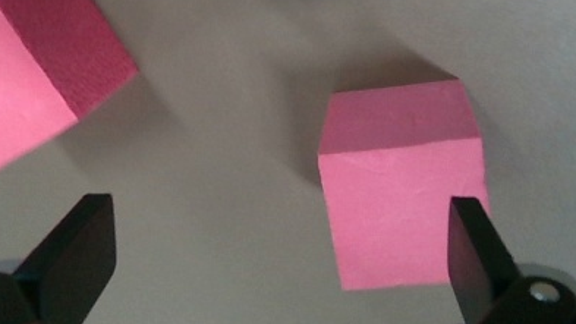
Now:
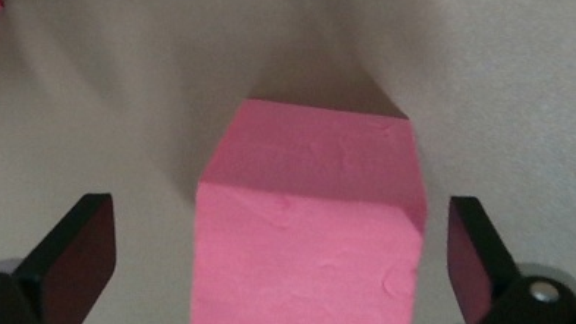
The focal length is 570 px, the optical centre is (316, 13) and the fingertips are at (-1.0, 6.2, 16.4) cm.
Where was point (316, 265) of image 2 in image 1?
[414, 194]
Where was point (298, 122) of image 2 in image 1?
[375, 101]
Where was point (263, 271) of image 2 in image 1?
[377, 207]
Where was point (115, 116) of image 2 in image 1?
[238, 131]
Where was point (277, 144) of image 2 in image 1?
[364, 118]
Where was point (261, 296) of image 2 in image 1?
[381, 225]
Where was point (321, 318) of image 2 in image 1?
[427, 231]
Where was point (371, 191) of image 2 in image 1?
[439, 134]
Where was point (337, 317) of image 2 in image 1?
[437, 227]
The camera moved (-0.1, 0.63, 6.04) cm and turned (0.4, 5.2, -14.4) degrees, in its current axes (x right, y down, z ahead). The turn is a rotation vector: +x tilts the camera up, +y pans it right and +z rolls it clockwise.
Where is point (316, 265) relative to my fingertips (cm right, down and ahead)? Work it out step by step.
Match in image 1: (414, 194)
Lens distortion: small
Without the rotation = (414, 194) rotated by (-0.4, -5.2, 14.4) degrees = (314, 209)
Disparity in y = 209 - 265 = -56 px
Pixels from centre = 209 - 13 = 196 px
Depth = (focal length * move down - pixels from centre * move ahead) / disparity = (570 * 0.63 - 196 * 6.04) / (-56) = (359.1 - 1183.84) / (-56) = -824.74 / (-56) = 14.7 cm
Right of the camera = (x - centre x) * depth / focal length = (316 - 316) * 14.7 / 570 = 0.0 cm
Down from the camera = (y - centre y) * depth / focal length = (265 - 13) * 14.7 / 570 = 6.5 cm
From the fingertips = (right, down, depth) - fingertips = (0.0, 6.5, 14.7) - (-1.0, 6.2, 16.4) = (1.0, 0.3, -1.7) cm
Between the fingers? yes
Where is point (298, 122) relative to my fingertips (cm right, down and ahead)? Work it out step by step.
Match in image 1: (375, 101)
Lens distortion: small
Without the rotation = (375, 101) rotated by (-0.4, -5.2, 14.4) degrees = (300, 110)
Disparity in y = 110 - 122 = -12 px
Pixels from centre = 110 - 13 = 97 px
Depth = (focal length * move down - pixels from centre * move ahead) / disparity = (570 * 0.63 - 97 * 6.04) / (-12) = (359.1 - 585.88) / (-12) = -226.78 / (-12) = 18.9 cm
Right of the camera = (x - centre x) * depth / focal length = (298 - 316) * 18.9 / 570 = -0.6 cm
Down from the camera = (y - centre y) * depth / focal length = (122 - 13) * 18.9 / 570 = 3.6 cm
From the fingertips = (right, down, depth) - fingertips = (-0.6, 3.6, 18.9) - (-1.0, 6.2, 16.4) = (0.4, -2.6, 2.5) cm
Between the fingers? no
